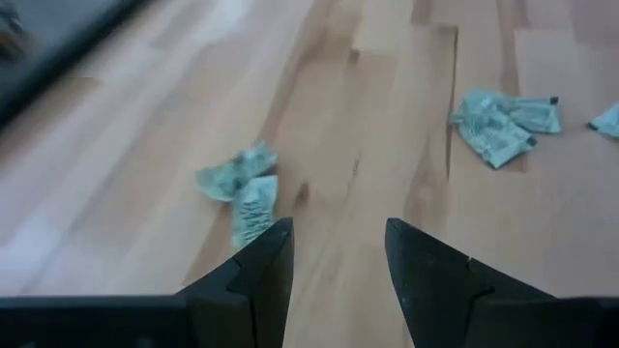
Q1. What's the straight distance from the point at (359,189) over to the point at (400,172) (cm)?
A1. 2.9 cm

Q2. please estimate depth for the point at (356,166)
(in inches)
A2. 7.9 in

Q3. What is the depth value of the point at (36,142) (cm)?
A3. 25.6 cm

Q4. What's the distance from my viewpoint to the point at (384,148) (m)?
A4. 0.207 m

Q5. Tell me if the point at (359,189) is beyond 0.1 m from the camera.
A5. yes

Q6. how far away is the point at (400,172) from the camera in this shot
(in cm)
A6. 19.4 cm

